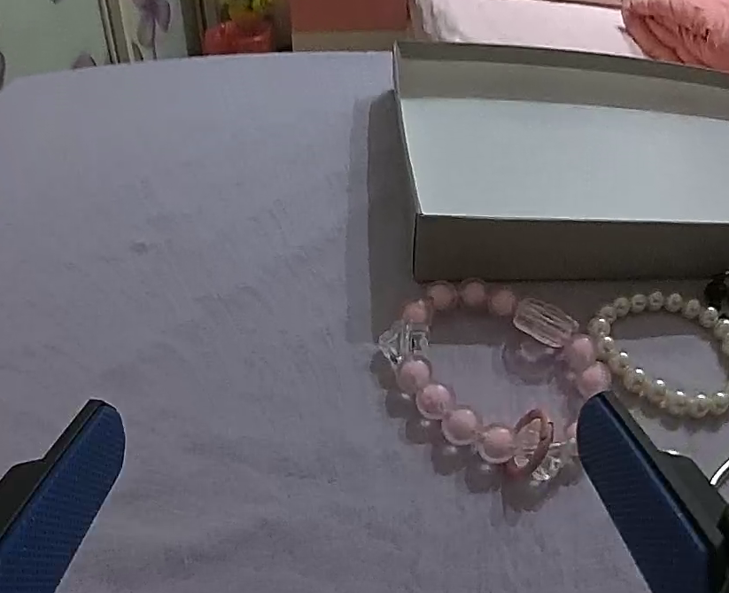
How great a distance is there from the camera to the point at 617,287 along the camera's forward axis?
8.77 inches

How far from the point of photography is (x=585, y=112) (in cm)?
34.4

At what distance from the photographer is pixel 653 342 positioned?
0.20m

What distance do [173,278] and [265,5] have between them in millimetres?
1948

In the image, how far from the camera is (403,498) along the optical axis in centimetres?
16.1

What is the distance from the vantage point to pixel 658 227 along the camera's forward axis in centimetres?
20.2

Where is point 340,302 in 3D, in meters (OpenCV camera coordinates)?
(-0.010, 0.002, 0.220)

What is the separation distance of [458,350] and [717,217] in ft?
0.61

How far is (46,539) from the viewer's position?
7.2 centimetres

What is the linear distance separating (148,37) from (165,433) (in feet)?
5.66

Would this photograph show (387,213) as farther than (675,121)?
No

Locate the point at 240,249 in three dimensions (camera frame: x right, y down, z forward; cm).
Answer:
(-5.6, -2.1, 24.4)

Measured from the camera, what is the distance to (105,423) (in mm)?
98

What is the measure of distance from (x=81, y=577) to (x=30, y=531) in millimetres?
92

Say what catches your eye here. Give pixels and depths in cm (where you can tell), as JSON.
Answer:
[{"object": "bed", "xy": [609, 19], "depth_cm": 145.0}, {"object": "nightstand", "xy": [345, 11], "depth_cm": 176.3}, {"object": "chunky pink bead bracelet", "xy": [486, 379]}, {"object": "grey shallow box", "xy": [646, 237], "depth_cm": 20.6}, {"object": "white pearl bracelet", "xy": [672, 353]}]

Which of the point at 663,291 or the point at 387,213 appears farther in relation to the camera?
the point at 387,213

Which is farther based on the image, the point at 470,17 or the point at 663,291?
the point at 470,17

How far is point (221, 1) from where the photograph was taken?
6.162ft
